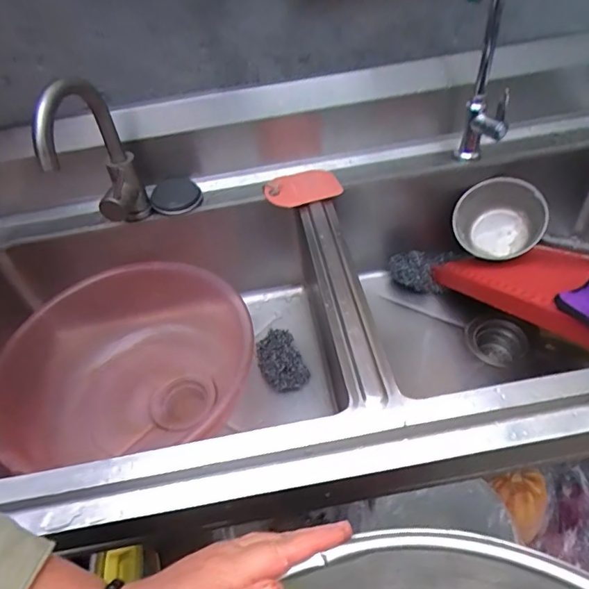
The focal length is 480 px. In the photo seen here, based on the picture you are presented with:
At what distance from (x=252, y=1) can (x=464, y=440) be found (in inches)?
24.16

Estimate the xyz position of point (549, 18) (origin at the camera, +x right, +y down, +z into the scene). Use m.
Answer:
(0.431, -0.468, 0.812)

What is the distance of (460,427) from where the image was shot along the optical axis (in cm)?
48.3

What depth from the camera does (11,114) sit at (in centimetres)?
79.0

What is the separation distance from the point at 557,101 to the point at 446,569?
806mm

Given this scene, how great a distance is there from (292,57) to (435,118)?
26.3 centimetres

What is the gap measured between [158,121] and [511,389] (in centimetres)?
62.7

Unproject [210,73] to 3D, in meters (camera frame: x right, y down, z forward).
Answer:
(-0.135, -0.354, 0.769)

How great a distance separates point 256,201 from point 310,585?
22.38 inches

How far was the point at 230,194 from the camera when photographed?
81.2 centimetres

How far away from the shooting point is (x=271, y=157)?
795mm

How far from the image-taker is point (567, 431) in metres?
0.464

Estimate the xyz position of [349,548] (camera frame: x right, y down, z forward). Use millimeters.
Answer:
(36, 163, 308)

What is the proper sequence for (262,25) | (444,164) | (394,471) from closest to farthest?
(394,471), (262,25), (444,164)

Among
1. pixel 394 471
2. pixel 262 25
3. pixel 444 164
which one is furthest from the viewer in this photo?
pixel 444 164

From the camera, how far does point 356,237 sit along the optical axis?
0.869 m

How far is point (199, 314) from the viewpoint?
885 mm

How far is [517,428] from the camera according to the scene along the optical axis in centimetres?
47.6

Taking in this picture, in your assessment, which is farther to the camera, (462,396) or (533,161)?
(533,161)

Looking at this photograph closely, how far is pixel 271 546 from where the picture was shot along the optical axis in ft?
0.983

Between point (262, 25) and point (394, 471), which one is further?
point (262, 25)

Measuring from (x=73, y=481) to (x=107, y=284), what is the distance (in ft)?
1.346

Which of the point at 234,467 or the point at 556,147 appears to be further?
the point at 556,147
